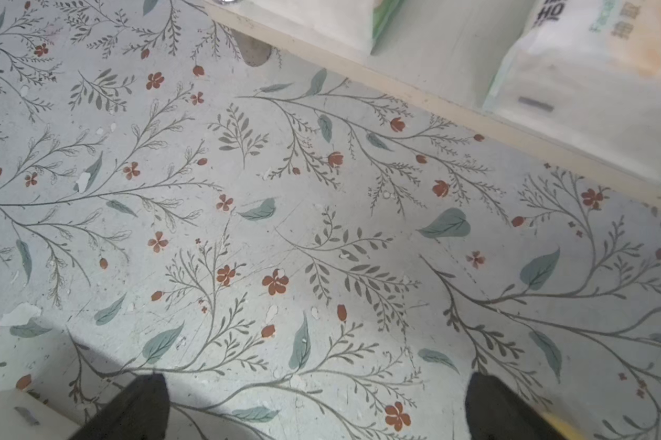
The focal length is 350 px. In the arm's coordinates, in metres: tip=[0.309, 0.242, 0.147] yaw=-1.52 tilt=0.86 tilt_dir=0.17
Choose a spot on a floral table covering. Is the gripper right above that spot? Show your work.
Floral table covering: pixel (143, 207)
Where the gripper would land: (346, 372)
Gap right in the image ≈ -0.154 m
Gap up in the image ≈ 0.106 m
Image right, in the arm's axes = (cos(yaw), sin(yaw)) = (cos(-1.52), sin(-1.52)) = (0.051, -0.999)
Image up, in the arm's axes = (-sin(yaw), cos(yaw)) = (0.999, 0.051)
Move = gap right × image right + gap up × image up = -0.154 × (0.051, -0.999) + 0.106 × (0.999, 0.051) = (0.098, 0.159) m
Goal = tip + move = (0.309, 0.242) + (0.098, 0.159) = (0.407, 0.401) m
Length of the move = √(0.098² + 0.159²) = 0.187 m
Lined up (within 0.02 m)? 0.187 ≥ 0.02, so no
